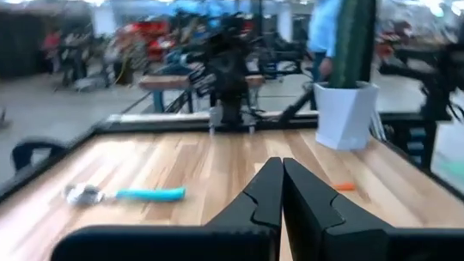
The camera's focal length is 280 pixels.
the spoon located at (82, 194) L/R of the jaws	Left.
Up/down to aim the jaws at the spoon (camera frame)	Down.
